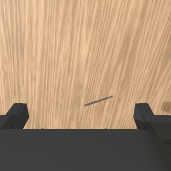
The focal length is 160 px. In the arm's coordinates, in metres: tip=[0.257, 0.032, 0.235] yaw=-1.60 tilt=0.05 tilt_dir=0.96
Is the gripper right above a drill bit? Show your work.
Drill bit: at (98, 101)
Where the gripper would land: (90, 61)
Error right in the picture ≈ 0.014 m
Error up in the picture ≈ -0.072 m
Picture right, in the arm's axes = (cos(yaw), sin(yaw)) = (cos(-1.60), sin(-1.60)) = (-0.029, -1.000)
Picture up, in the arm's axes = (-sin(yaw), cos(yaw)) = (1.000, -0.029)
Move = error right × picture right + error up × picture up = 0.014 × (-0.029, -1.000) + (-0.072) × (1.000, -0.029) = (-0.072, -0.012) m
New position = tip + move = (0.257, 0.032) + (-0.072, -0.012) = (0.185, 0.020) m
Length of the move = √((-0.072)² + (-0.012)²) = 0.073 m
Lined up (within 0.02 m)? 0.073 ≥ 0.02, so no
